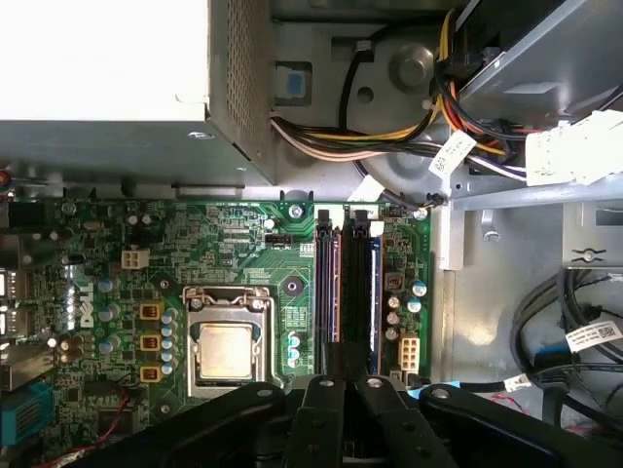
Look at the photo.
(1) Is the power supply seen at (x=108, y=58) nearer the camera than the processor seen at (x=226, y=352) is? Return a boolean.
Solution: true
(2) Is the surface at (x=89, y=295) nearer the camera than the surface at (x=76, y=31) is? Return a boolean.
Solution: false
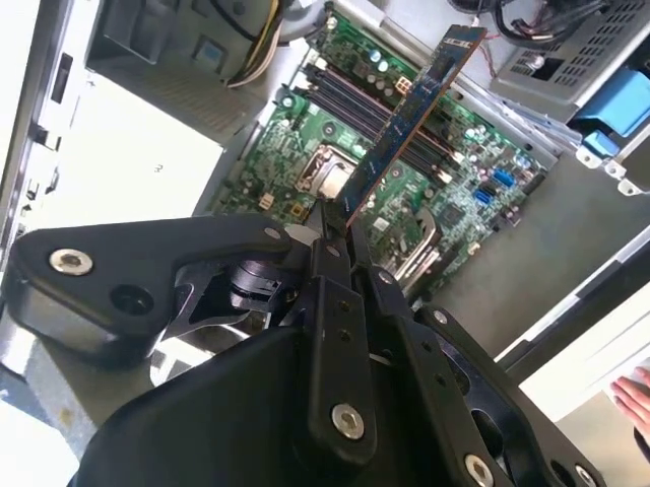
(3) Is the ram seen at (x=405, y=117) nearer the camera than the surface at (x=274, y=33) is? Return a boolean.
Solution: true
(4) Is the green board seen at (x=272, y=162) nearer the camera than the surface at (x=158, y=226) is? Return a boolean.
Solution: false
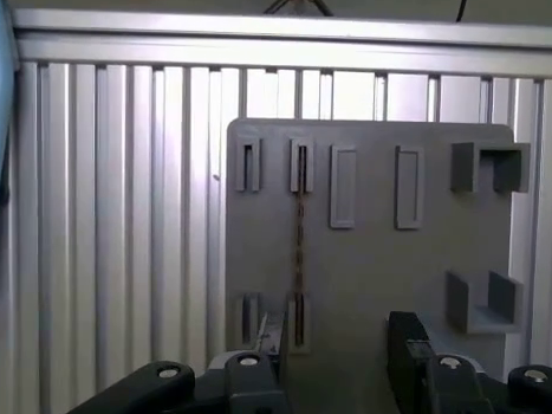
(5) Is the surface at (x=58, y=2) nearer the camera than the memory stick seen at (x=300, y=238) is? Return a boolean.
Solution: false
